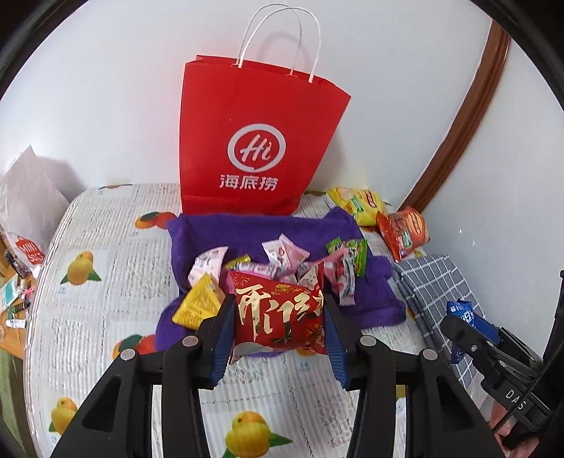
Farther one, the surface at x=266, y=262 or the surface at x=120, y=337?
the surface at x=266, y=262
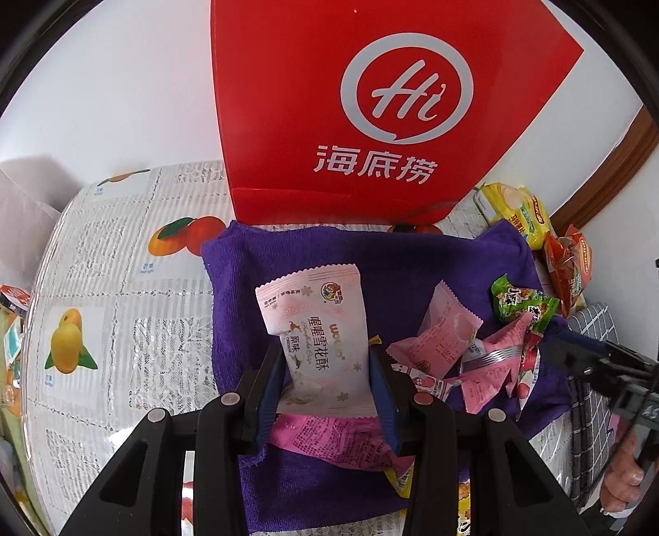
Farther one, the surface at x=136, y=121 or the surface at x=287, y=425?
the surface at x=136, y=121
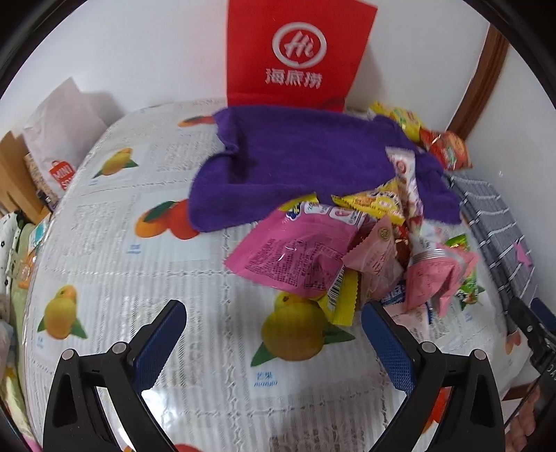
Farther one, the surface at x=373, y=106 or the surface at x=250, y=362?
the surface at x=373, y=106
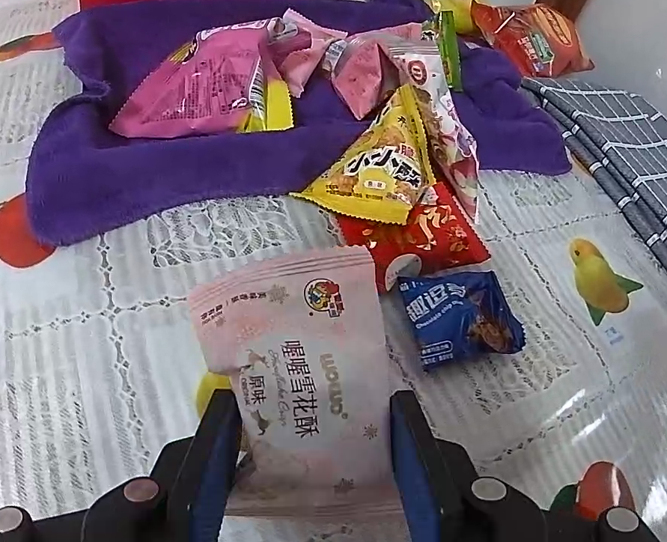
Farther one, the surface at x=632, y=136 or the surface at x=212, y=405?
the surface at x=632, y=136
